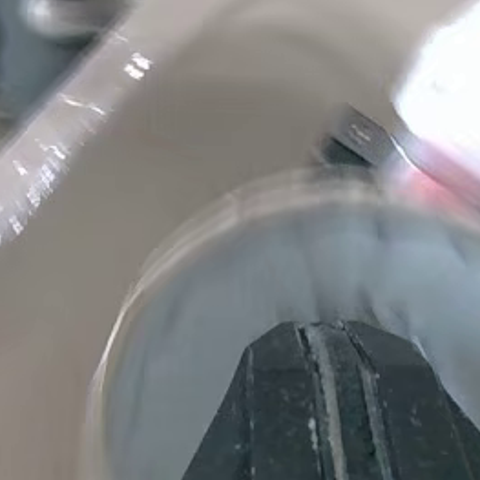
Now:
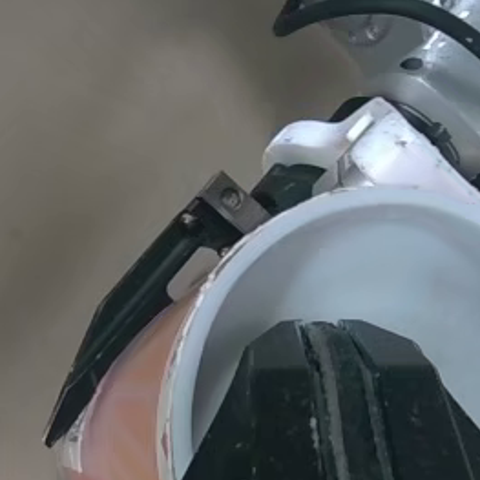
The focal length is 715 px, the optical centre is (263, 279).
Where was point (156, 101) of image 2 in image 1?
hidden
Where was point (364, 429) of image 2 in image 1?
on the gripper
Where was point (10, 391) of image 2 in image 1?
out of view
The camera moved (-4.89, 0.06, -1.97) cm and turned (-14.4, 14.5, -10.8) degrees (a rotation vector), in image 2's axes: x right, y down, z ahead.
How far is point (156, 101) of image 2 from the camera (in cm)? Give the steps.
In image 1: hidden, so can't triangulate
Depth by eye ≈ 24.2 cm
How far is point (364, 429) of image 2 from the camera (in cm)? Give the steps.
In image 1: it moves with the camera, so can't triangulate
Depth by eye ≈ 6.7 cm
